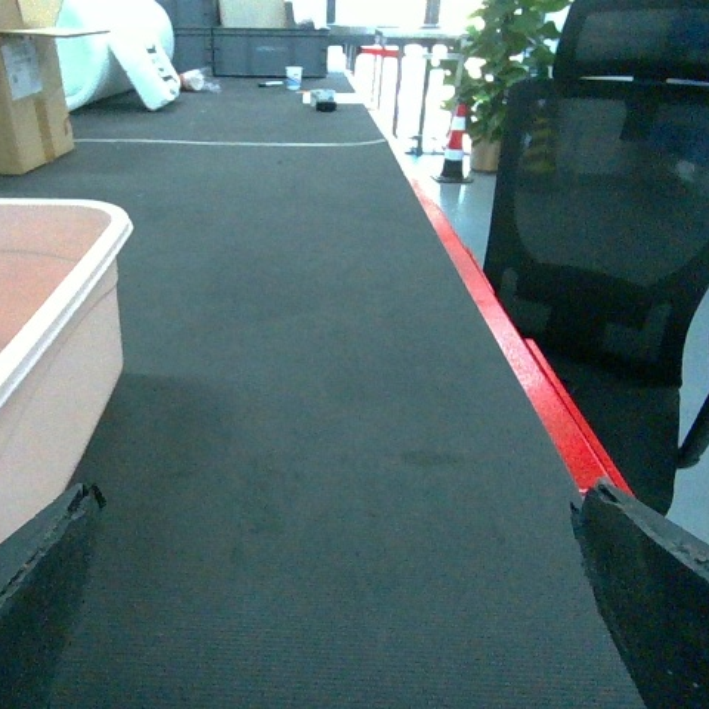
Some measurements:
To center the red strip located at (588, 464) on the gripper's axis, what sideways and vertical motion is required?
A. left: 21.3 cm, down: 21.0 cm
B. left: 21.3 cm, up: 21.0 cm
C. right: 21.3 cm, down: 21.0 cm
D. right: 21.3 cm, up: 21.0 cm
C. right: 21.3 cm, down: 21.0 cm
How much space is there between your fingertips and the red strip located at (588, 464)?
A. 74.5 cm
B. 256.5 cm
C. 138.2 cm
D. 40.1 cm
D. 40.1 cm
